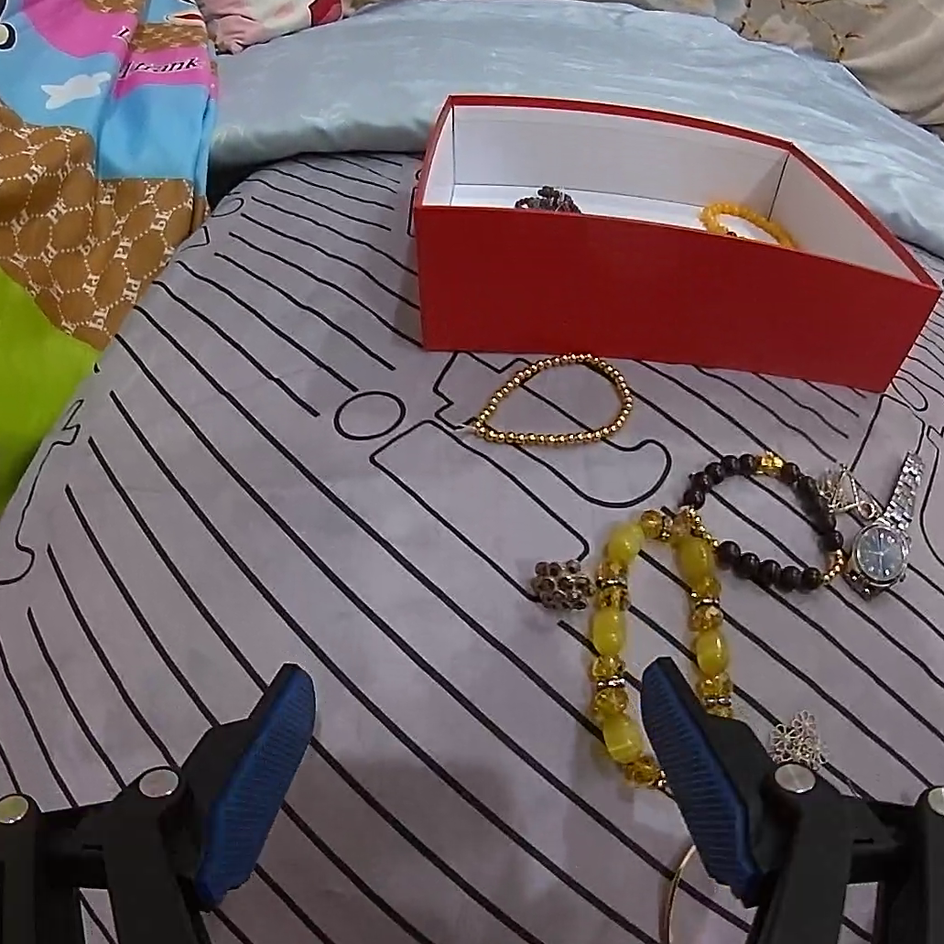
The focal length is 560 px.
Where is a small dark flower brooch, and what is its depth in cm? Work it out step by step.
Location: (558, 584)
Edges: (528, 585), (592, 585)
Span in pixels = 592 - 528 = 64 px
Real span ~ 1.8 cm
Distance = focal length * real span / span in pixels = 560 * 1.8 / 64 = 15.8 cm
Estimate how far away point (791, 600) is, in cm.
16.6
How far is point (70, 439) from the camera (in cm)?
19.5
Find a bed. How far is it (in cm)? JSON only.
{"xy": [309, 564], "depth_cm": 16.9}
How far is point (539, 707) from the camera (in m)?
0.149
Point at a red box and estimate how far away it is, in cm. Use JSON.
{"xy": [657, 298], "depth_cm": 19.6}
